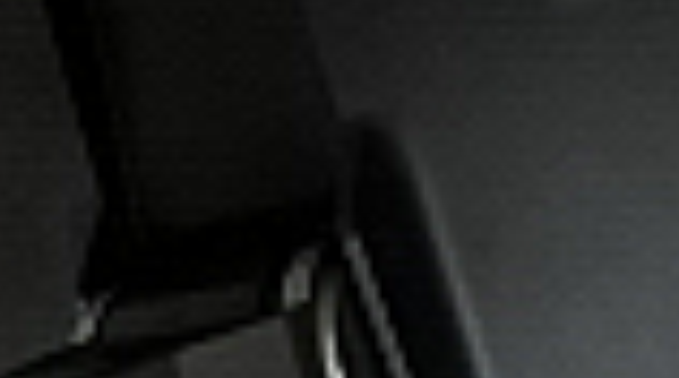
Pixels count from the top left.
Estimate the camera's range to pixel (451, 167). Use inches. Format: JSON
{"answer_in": 17.0}
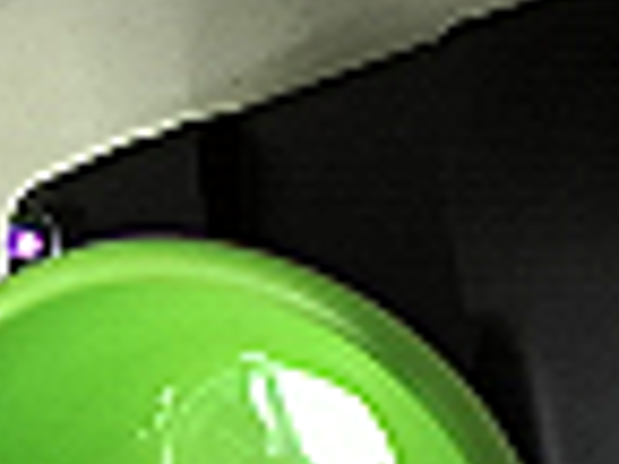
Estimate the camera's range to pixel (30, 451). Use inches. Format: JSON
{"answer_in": 6.9}
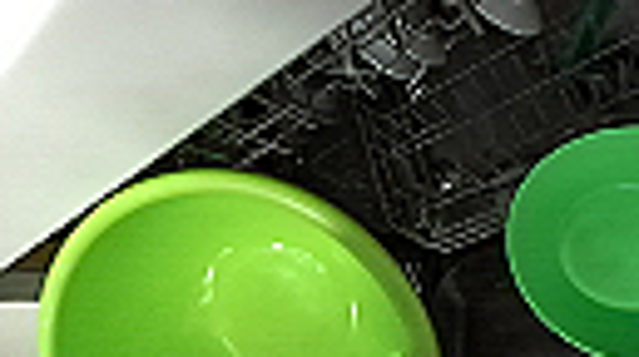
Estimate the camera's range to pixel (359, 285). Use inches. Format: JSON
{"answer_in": 6.5}
